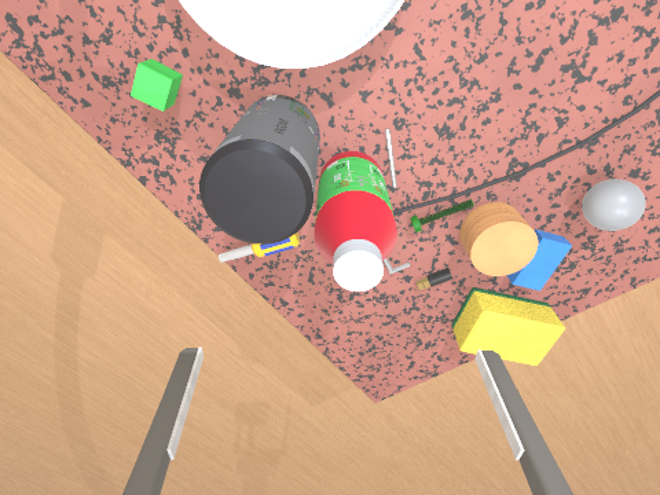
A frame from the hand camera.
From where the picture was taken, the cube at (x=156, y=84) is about 11.3 inches away.
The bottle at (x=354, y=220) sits 9.9 inches from the camera.
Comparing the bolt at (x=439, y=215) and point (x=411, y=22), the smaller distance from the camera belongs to point (x=411, y=22).
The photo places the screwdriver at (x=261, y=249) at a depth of 14.5 inches.
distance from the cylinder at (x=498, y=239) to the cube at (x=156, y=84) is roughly 11.6 inches
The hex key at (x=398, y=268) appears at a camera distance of 15.6 inches.
